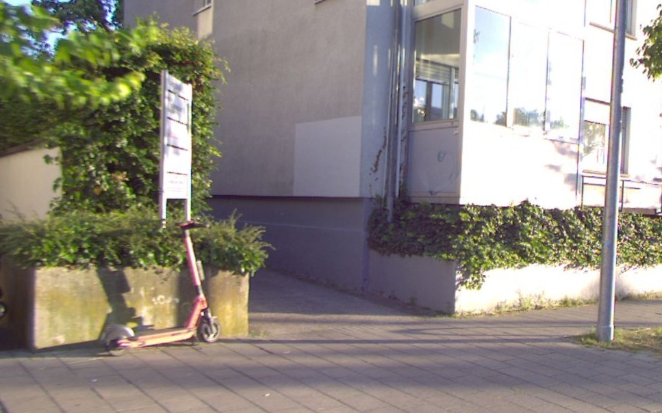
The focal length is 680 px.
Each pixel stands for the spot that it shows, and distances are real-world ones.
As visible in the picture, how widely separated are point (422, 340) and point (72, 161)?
14.8 feet

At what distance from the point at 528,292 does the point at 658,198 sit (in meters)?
7.42

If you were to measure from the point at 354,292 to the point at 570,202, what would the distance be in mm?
4210

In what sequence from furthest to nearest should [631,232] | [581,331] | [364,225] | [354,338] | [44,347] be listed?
[631,232] → [364,225] → [581,331] → [354,338] → [44,347]

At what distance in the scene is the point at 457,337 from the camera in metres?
7.44

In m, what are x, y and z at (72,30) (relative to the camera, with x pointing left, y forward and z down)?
(0.99, 2.77, -0.65)

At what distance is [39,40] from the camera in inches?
111

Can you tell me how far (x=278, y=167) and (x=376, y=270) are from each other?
3.32 meters

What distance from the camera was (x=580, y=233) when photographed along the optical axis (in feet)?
35.8

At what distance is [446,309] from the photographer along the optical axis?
364 inches

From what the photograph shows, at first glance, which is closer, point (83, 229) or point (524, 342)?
point (83, 229)

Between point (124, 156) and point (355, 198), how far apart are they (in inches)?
150

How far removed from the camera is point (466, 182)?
33.1ft

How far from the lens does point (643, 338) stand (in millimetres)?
7647

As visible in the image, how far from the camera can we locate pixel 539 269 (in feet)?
33.2

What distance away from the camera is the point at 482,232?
32.9ft

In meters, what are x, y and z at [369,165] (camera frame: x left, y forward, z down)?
(-0.63, 10.80, -0.62)

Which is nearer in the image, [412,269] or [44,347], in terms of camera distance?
[44,347]

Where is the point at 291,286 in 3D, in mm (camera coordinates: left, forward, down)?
(592, 10732, 1205)

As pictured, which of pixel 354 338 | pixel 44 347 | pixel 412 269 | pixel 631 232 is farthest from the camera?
pixel 631 232

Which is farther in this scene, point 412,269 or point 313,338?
point 412,269

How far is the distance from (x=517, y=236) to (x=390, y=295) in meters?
2.10

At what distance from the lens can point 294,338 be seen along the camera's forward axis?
285 inches
